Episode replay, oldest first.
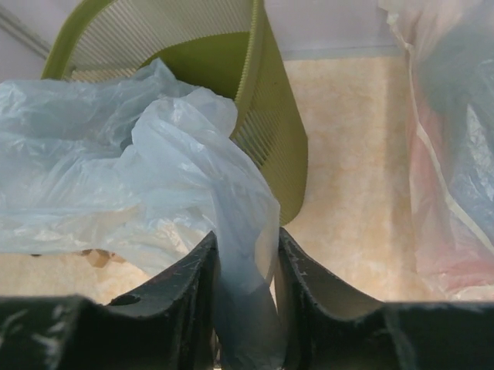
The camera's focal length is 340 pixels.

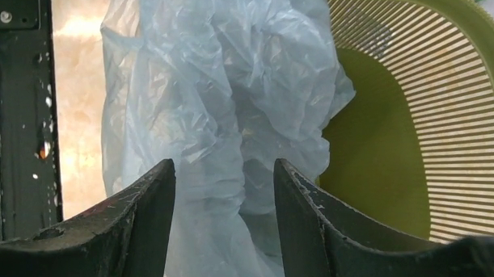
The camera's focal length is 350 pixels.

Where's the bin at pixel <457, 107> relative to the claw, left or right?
right
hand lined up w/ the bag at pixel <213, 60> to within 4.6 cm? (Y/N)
Y
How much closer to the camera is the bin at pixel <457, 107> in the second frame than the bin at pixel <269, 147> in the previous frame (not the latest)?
6.5 cm
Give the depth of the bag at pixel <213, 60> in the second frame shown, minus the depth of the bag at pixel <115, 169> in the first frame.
-5.8 cm
